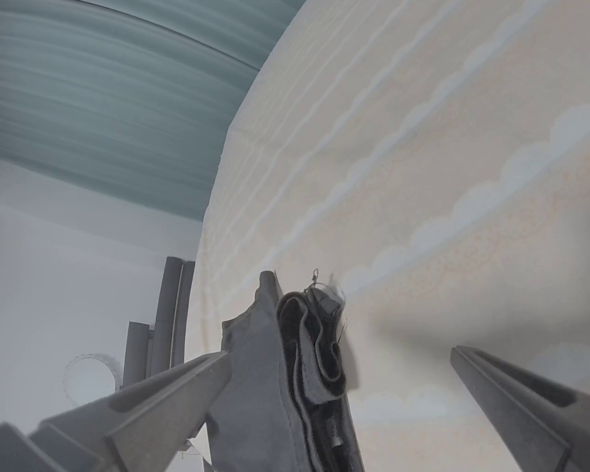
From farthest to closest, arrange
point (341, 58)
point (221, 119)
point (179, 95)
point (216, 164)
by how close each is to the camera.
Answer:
1. point (216, 164)
2. point (221, 119)
3. point (179, 95)
4. point (341, 58)

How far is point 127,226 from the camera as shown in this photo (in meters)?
2.079

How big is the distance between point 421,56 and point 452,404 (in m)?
0.220

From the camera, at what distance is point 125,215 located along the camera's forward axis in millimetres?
2102

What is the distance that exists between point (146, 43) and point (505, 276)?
183.3 centimetres

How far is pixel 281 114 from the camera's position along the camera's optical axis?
1.348ft

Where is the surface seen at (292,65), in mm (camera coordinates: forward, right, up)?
(477, -17, 380)

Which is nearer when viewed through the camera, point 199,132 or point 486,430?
point 486,430

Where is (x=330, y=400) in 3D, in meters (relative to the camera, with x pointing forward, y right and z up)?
(0.132, 0.019, -0.102)

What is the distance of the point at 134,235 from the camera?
82.09 inches

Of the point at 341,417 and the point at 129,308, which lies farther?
the point at 129,308

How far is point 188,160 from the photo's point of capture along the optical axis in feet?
6.220

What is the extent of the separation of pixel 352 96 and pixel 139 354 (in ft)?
7.450

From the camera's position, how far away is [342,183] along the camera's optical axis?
19.0 cm

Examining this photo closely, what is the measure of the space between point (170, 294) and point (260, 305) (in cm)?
218.4

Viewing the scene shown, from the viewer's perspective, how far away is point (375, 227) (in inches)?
5.76

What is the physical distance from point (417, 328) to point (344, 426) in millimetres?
77

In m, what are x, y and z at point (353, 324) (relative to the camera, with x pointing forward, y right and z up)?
(0.143, 0.035, -0.055)

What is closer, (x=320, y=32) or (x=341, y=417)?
(x=341, y=417)

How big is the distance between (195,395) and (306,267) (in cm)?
14.7

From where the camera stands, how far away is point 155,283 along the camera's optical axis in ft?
7.551

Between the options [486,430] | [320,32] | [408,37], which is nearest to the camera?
[486,430]

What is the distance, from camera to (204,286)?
24.33 inches
